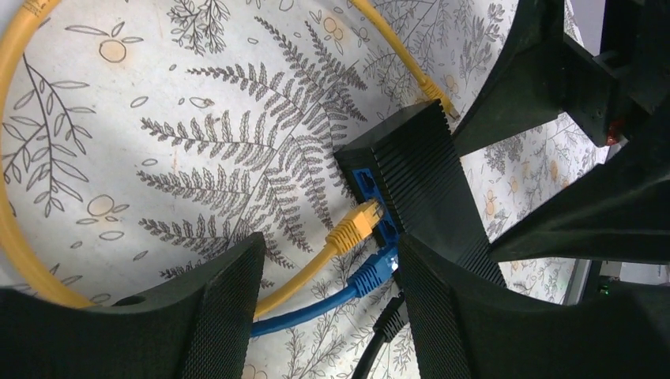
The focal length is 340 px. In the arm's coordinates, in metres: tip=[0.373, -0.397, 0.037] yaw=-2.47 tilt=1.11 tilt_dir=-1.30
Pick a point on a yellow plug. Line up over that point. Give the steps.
Yellow plug: pixel (352, 230)
Going straight down, the gripper lands at: (303, 234)
Gap right in the image ≈ 0.018 m
Gap up in the image ≈ 0.001 m
Image right, in the arm's axes = (cos(yaw), sin(yaw)) = (cos(-2.47), sin(-2.47)) = (-0.783, -0.622)
Image up, in the arm's axes = (-sin(yaw), cos(yaw)) = (0.622, -0.783)
Move = gap right × image right + gap up × image up = 0.018 × (-0.783, -0.622) + 0.001 × (0.622, -0.783) = (-0.013, -0.012) m
Goal = tip + move = (0.373, -0.397) + (-0.013, -0.012) = (0.360, -0.409) m
Distance to move = √((-0.013)² + (-0.012)²) = 0.018 m
Already lined up (within 0.02 m)? 0.018 < 0.02, so yes
